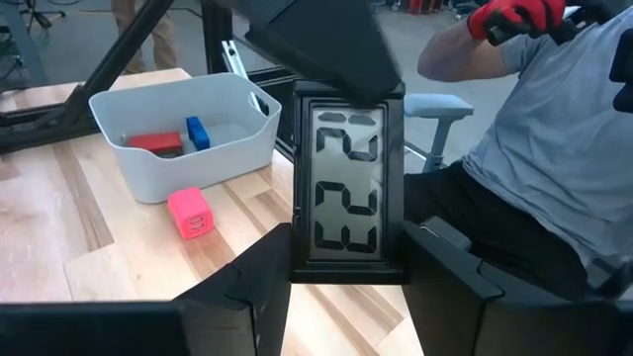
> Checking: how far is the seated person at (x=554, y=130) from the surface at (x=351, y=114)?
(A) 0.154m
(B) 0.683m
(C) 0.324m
B
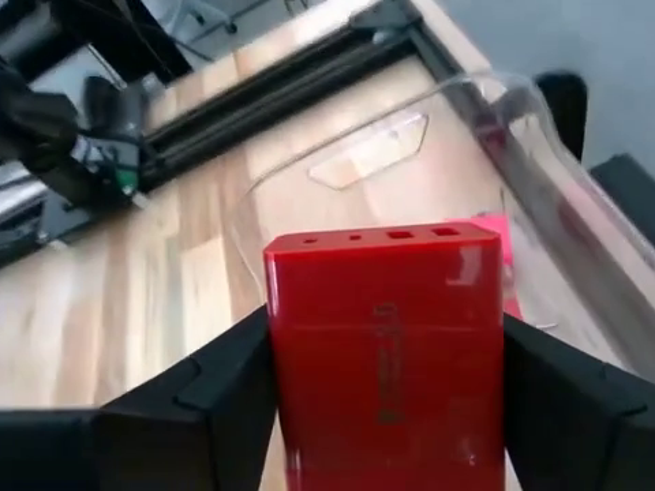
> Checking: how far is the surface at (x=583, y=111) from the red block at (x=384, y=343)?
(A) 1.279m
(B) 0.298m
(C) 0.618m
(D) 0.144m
B
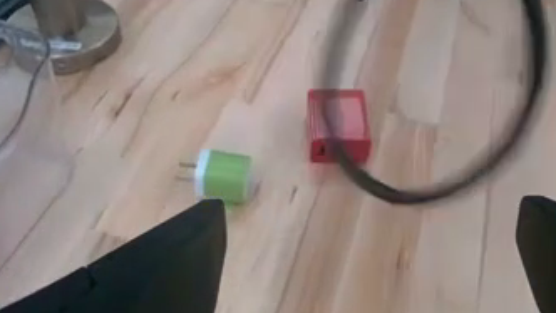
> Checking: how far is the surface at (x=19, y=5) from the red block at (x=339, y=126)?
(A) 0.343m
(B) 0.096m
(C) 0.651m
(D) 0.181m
A
